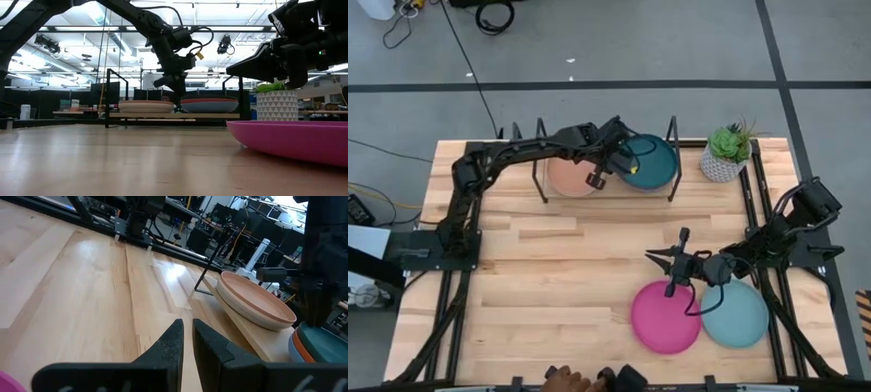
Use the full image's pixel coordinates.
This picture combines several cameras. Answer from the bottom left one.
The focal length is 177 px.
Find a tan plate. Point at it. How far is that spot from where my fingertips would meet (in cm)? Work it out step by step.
Where the fingertips would meet: at (189, 325), depth ≈ 10.9 cm
Tan plate: at (255, 296), depth ≈ 44.9 cm
Ahead = object depth - fingertip depth = 44.9 - 10.9 = 34.0 cm
Right of the fingertips ≈ 20.2 cm
Down from the fingertips ≈ -1.5 cm
Straight-line distance = sqrt(ahead^2 + right^2 + down^2) = sqrt(34.0^2 + 20.2^2 + (-1.5)^2) = 39.6 cm
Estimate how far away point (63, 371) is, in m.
0.034
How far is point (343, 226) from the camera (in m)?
0.242
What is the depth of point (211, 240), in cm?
390.5
